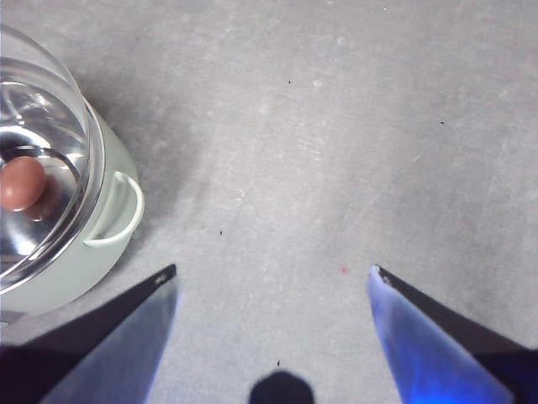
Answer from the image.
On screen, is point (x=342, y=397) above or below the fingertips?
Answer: In the frame, point (x=342, y=397) is below the fingertips.
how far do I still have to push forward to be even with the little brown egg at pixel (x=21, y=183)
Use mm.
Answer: Around 248 mm forward.
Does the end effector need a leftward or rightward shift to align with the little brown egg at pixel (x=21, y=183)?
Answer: Easy: left.
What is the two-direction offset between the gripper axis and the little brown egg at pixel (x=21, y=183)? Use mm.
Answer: You'd move 255 mm left and 50 mm down.
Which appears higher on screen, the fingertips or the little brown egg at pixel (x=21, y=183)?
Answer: In the image, the little brown egg at pixel (x=21, y=183) appears higher than the fingertips.
